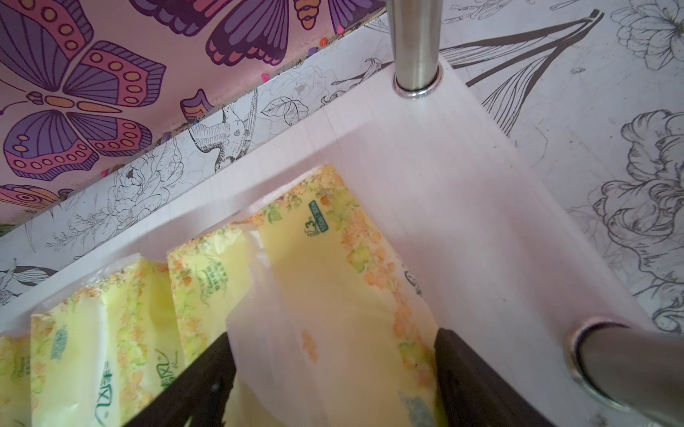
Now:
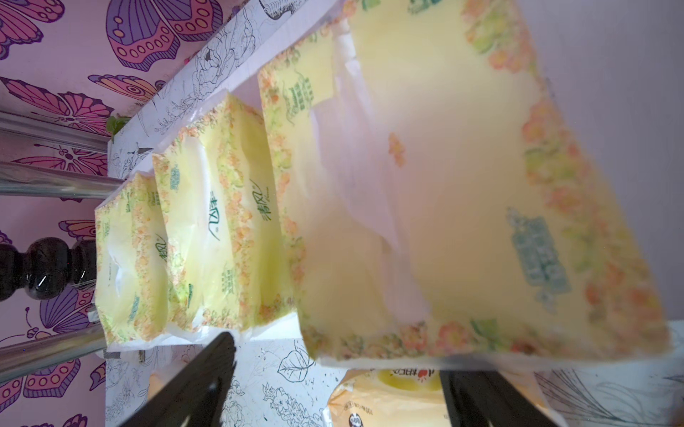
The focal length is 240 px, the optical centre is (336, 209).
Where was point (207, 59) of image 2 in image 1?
[129, 176]
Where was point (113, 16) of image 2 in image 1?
[17, 134]
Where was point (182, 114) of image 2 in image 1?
[88, 229]
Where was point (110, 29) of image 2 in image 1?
[10, 145]
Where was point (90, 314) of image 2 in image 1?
out of view
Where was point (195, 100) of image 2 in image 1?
[107, 216]
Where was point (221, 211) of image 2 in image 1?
[115, 392]
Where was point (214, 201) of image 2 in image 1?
[108, 375]
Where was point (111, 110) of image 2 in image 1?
out of view
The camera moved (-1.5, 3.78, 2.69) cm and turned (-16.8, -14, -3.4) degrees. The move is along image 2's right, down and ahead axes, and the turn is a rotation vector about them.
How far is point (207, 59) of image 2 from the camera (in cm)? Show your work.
Same point in image 1: (129, 176)
Lens distortion: small, but non-square pixels can throw off triangulation
Depth ≈ 34.9 cm
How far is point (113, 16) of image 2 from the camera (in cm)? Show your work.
Same point in image 1: (17, 134)
Lens distortion: small, but non-square pixels can throw off triangulation
Depth ≈ 34.1 cm
